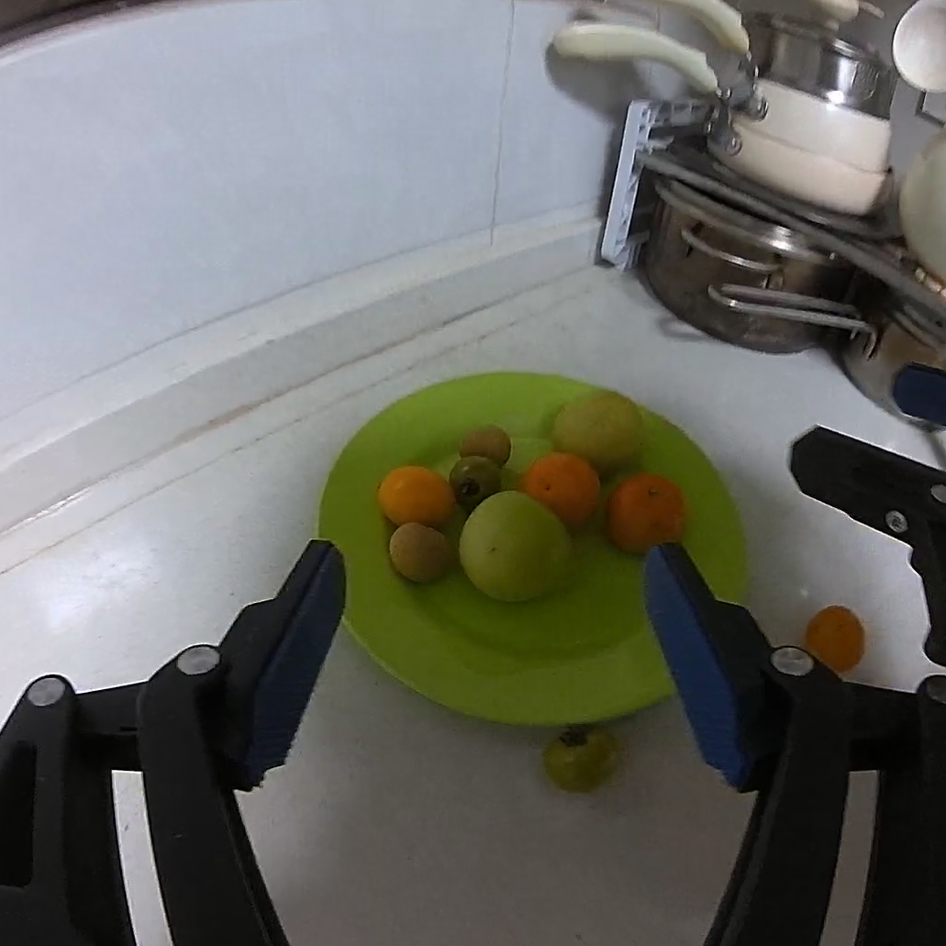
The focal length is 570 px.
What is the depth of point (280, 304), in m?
0.340
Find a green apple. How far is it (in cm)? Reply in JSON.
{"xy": [516, 545], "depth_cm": 23.6}
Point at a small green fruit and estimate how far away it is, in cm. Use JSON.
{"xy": [580, 758], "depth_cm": 18.5}
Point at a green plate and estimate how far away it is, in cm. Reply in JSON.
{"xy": [594, 664], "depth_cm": 22.8}
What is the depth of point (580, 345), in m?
0.433
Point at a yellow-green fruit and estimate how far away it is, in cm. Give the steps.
Pixel: (598, 426)
Opposite edges: (562, 407), (638, 449)
Size in the image = √((638 - 562)² + (449 - 407)²) = 87 px
Physical size ≈ 4.8 cm
Distance from the camera = focal length · physical size / size in the image = 570 · 4.8 / 87 = 31.4 cm
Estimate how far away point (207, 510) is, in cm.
28.5
